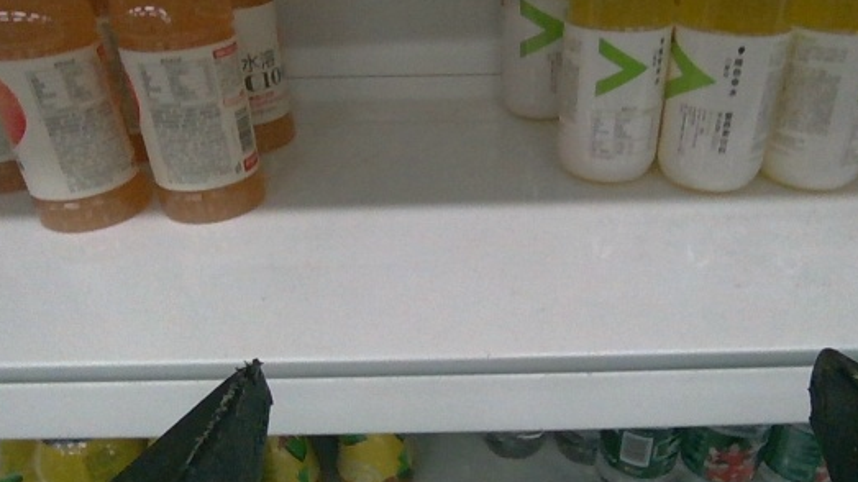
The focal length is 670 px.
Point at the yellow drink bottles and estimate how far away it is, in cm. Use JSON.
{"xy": [724, 33], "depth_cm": 36.8}
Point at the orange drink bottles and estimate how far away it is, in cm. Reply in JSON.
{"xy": [148, 66], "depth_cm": 34.5}
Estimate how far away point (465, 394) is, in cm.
29.9
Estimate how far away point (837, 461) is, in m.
0.094
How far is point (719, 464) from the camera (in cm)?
50.6
